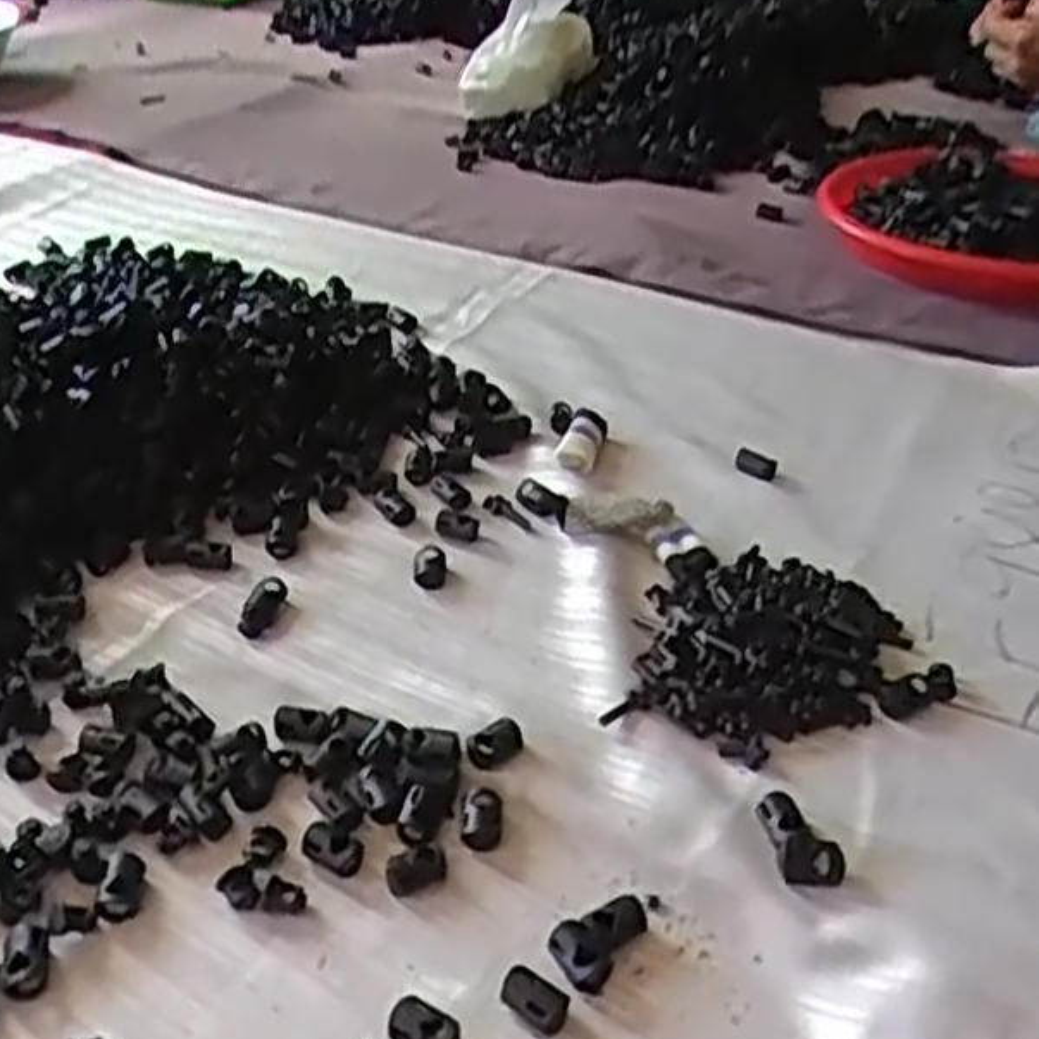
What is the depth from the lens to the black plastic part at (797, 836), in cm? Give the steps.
Opposite edges: (781, 791), (820, 887)
Physical size across the line of sight ≈ 3.4 cm
Apparent size = √((820 - 781)² + (887 - 791)²) = 104 px
Focal length ≈ 1170 px
Depth = focal length · physical size / apparent size = 1170 · 3.4 / 104 = 38.2 cm
